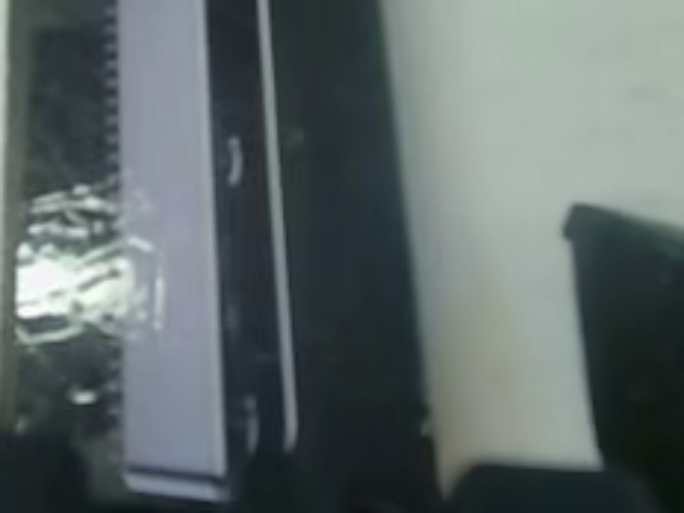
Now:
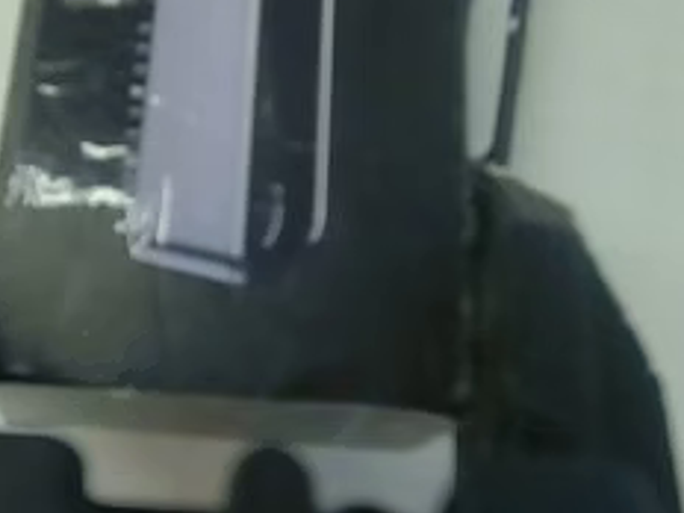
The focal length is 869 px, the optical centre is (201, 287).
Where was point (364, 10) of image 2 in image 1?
moved
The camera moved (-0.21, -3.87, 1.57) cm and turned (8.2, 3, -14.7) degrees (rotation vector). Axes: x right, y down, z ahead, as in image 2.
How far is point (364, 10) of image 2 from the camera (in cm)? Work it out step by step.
Same point in image 1: it moved, so can't triangulate
Depth ~ 10.7 cm
